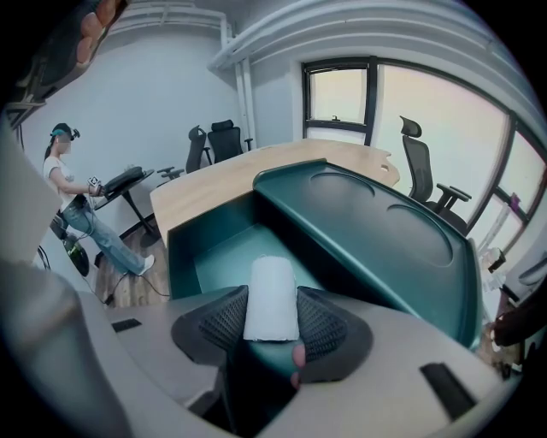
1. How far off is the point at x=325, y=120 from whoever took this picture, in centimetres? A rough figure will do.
I'd estimate 137 centimetres.
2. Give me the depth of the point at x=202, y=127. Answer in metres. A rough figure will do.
I'd estimate 1.45 metres.
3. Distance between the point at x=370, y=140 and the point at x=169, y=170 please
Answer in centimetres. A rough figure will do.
Approximately 249 centimetres.
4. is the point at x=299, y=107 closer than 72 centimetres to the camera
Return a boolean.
false
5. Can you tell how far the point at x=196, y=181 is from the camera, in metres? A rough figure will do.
Roughly 0.40 metres from the viewpoint.
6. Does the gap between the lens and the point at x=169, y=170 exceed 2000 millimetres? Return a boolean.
false
